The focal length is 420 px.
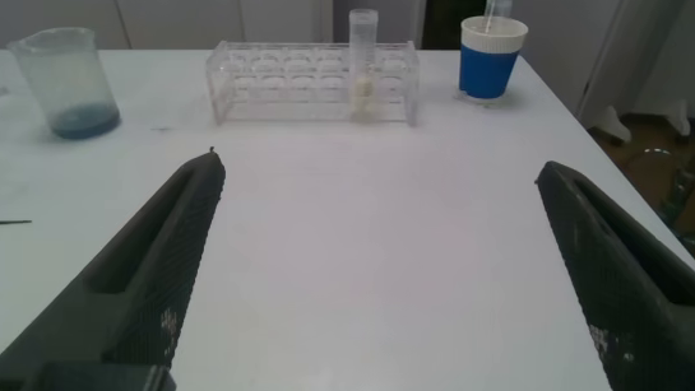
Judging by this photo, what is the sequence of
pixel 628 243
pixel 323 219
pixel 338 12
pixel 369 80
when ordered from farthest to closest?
pixel 338 12 → pixel 369 80 → pixel 323 219 → pixel 628 243

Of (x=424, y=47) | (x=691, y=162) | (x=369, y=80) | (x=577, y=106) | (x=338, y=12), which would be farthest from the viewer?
(x=424, y=47)

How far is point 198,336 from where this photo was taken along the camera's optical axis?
10.83 inches

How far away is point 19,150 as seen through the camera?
1.466ft

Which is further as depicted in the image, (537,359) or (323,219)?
(323,219)

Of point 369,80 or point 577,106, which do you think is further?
point 577,106

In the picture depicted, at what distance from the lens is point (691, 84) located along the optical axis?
66.72 inches

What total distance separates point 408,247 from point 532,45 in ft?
4.866

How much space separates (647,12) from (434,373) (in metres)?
1.730

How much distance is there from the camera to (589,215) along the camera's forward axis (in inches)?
3.88

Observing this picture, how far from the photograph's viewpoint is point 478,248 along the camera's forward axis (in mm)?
334

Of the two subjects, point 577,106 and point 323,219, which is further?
point 577,106

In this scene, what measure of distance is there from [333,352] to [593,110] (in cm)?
171.6

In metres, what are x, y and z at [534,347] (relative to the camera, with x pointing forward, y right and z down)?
(0.269, 0.122, 0.098)

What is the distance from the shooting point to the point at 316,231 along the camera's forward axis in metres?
0.350

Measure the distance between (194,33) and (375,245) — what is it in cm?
129.3

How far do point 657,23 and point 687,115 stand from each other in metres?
0.482

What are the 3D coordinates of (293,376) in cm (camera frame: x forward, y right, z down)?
(25.5, -3.3, 11.1)

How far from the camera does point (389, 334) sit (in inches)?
10.87

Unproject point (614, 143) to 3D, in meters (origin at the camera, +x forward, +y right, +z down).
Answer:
(1.692, 1.098, -0.215)

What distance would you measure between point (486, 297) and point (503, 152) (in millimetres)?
197

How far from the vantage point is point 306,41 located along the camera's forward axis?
3.737 feet

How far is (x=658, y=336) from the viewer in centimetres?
7.5
